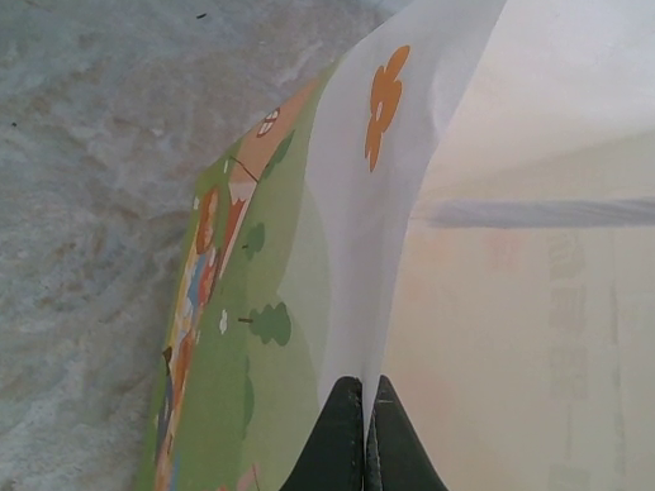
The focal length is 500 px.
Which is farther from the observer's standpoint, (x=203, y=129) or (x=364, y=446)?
(x=203, y=129)

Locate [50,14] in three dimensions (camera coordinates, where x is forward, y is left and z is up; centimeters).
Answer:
(35.0, 19.4, 16.1)

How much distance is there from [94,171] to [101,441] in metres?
0.171

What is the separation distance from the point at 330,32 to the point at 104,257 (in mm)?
300

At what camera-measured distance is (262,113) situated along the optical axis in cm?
41.6

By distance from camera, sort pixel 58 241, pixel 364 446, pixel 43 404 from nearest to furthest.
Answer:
pixel 364 446
pixel 43 404
pixel 58 241

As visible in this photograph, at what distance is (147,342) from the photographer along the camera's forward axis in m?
0.330

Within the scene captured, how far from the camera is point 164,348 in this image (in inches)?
12.90

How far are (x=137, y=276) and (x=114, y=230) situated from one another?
0.034 meters

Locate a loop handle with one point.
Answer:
(585,210)

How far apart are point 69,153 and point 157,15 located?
138mm

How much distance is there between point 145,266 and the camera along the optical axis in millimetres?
341

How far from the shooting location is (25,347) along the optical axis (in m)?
0.298

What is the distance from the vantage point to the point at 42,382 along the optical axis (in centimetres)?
29.8

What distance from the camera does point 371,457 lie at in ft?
0.223

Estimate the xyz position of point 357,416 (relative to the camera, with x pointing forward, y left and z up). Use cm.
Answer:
(7.8, -0.5, -2.7)

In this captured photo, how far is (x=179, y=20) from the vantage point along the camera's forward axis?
0.399 m

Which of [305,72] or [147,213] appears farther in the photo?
[305,72]
